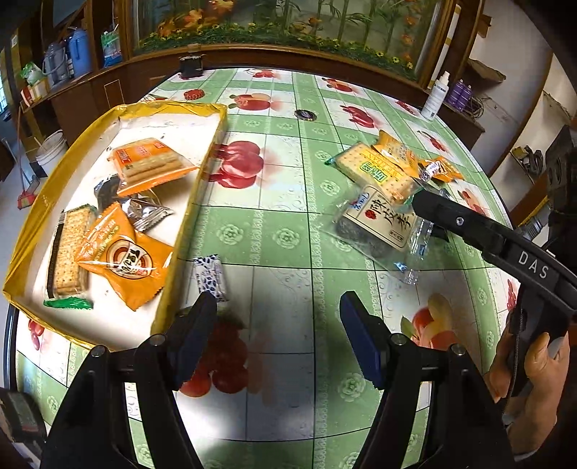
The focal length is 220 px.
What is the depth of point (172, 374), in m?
0.06
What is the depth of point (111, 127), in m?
0.22
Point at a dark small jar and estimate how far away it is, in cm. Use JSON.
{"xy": [191, 66], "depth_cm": 39.2}
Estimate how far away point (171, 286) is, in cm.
13.1
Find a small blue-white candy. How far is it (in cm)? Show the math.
Pixel: (210, 276)
Edges: (195, 281), (224, 277)
Apparent size = √((224 − 195)² + (281 − 277)²) = 29 px
Physical size ≈ 2.1 cm
Depth = focal length × physical size / apparent size = 220 × 2.1 / 29 = 15.9 cm
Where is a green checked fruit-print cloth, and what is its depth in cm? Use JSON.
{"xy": [285, 202], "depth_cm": 21.4}
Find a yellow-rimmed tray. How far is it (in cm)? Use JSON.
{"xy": [187, 212], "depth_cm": 15.3}
